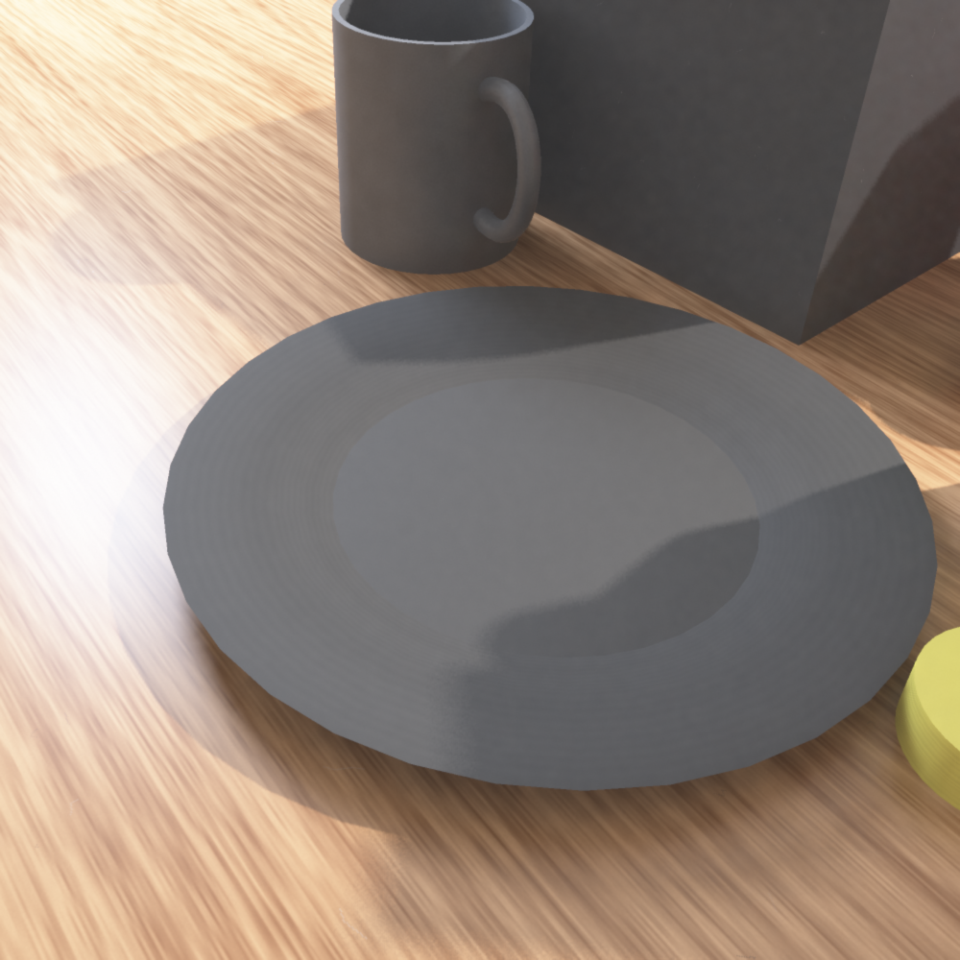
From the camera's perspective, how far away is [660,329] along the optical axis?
452mm

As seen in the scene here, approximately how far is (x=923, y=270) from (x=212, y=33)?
0.504 m

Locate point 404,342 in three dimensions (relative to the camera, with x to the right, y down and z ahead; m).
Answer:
(-0.030, -0.055, 0.440)

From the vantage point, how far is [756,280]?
475 millimetres

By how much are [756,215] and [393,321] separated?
6.25 inches

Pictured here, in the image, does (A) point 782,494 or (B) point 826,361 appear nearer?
(A) point 782,494

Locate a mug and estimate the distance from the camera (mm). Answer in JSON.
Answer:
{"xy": [434, 131], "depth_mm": 464}

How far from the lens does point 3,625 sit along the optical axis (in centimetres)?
33.0

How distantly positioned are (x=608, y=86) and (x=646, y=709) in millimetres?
307

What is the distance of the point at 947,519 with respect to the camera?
38.6 cm

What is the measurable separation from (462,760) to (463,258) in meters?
0.284

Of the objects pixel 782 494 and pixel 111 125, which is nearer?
pixel 782 494

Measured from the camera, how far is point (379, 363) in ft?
1.409

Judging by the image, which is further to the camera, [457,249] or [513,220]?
[457,249]

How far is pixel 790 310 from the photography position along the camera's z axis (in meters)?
0.468

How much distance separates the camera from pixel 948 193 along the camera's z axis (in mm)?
501

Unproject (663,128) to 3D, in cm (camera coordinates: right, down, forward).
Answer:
(8.0, -15.3, 47.9)

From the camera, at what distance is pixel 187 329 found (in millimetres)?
462
